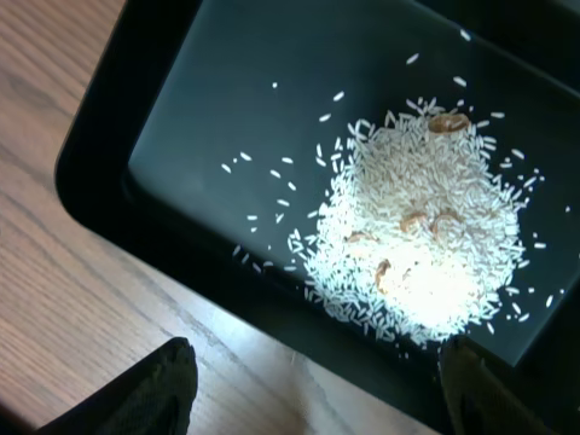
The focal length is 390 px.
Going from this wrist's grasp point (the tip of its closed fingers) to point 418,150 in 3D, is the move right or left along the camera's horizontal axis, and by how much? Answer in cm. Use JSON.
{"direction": "right", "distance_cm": 6.2}

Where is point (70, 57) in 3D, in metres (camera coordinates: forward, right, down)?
(0.230, -0.124, -0.091)

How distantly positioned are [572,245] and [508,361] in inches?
2.86

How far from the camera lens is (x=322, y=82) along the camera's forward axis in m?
0.207

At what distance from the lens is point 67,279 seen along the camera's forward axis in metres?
0.250

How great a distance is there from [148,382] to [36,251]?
218 millimetres

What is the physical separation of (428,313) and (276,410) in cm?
11.1

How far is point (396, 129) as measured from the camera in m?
0.203

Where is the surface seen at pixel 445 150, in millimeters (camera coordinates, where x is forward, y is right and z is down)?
(198, 80, -35)

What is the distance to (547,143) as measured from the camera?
0.192 metres

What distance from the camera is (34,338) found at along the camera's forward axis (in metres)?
0.261

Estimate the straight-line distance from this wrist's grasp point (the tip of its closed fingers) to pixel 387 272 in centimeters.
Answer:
12.4

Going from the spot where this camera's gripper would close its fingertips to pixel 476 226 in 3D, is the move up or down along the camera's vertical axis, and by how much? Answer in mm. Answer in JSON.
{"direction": "up", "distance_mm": 29}

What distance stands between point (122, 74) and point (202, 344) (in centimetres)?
15.7

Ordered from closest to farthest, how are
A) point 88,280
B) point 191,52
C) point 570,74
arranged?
point 570,74
point 191,52
point 88,280

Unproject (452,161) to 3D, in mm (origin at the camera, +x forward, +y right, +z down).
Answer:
(197, 84, -29)

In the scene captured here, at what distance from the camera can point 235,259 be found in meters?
0.228

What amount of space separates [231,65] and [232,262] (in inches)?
4.27

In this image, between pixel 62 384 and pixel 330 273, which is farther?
pixel 62 384

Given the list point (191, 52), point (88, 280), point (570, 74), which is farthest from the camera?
point (88, 280)

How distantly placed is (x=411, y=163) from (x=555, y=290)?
0.343 feet

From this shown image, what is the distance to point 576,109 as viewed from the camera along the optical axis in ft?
0.616

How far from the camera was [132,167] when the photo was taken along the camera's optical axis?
0.231 meters

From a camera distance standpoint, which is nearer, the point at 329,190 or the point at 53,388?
the point at 329,190

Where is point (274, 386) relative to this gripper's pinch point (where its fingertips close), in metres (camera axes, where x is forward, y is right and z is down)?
(0.144, -0.014, 0.069)

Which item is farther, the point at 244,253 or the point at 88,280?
the point at 88,280

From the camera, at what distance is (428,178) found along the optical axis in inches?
7.78
